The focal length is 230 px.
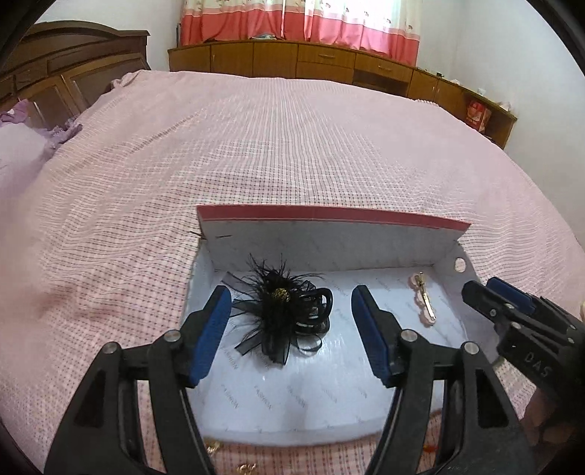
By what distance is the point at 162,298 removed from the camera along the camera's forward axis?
185 millimetres

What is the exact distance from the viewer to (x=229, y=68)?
4.799ft

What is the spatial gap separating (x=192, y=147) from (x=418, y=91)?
2.227 meters

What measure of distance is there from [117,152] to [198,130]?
7.58 inches

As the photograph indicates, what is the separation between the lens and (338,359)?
17.0 cm

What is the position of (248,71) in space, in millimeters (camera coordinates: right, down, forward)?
(-360, -1372, 1512)

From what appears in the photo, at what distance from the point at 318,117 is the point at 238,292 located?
1.597 feet

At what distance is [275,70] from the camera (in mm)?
1530

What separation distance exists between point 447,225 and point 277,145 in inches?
12.31

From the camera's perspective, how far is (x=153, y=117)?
0.477 m

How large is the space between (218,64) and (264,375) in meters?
2.080

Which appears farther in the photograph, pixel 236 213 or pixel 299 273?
pixel 299 273

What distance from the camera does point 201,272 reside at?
0.180 meters

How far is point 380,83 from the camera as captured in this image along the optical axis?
168.3cm

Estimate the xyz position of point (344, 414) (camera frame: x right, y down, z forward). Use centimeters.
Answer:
(4.1, 13.8, 13.7)

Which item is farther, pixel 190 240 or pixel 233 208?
pixel 190 240

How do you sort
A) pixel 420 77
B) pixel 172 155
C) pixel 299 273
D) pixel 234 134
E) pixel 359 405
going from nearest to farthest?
1. pixel 359 405
2. pixel 299 273
3. pixel 172 155
4. pixel 234 134
5. pixel 420 77

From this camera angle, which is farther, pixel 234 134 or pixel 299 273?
pixel 234 134

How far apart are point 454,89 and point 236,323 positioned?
2416 mm

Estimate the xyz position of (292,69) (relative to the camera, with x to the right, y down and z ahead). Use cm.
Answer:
(0.5, -139.5, 153.4)

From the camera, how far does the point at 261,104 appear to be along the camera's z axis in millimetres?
567

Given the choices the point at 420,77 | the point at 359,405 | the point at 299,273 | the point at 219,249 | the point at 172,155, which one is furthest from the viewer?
the point at 420,77

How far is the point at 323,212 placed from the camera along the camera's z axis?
0.585 feet
